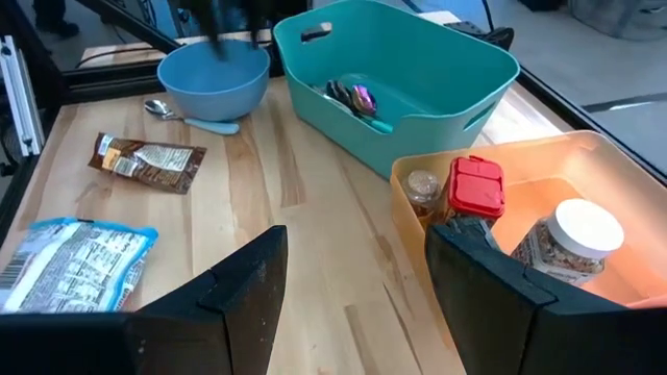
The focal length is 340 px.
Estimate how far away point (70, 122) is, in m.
0.48
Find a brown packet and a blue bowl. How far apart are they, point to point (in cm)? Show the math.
Brown packet: pixel (161, 165), depth ≈ 41.7 cm
Blue bowl: pixel (232, 77), depth ≈ 52.2 cm
Offset in the image plane ≈ 15.3 cm
Depth offset = 52.2 − 41.7 = 10.5 cm
Total distance = √(offset in the image plane² + depth offset²) = √(15.3² + 10.5²) = 18.6 cm
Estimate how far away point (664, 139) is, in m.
1.79
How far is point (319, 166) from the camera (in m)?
0.43
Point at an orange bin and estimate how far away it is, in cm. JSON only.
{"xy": [564, 167], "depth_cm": 41.0}
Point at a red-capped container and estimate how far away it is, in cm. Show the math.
Pixel: (473, 194)
Opposite edges: (444, 188), (503, 192)
Span in the image = √((503 − 444)² + (192 − 188)²) = 59 px
Real span ≈ 5.0 cm
Distance = focal length × real span ÷ span in the image = 340 × 5.0 ÷ 59 = 28.8 cm
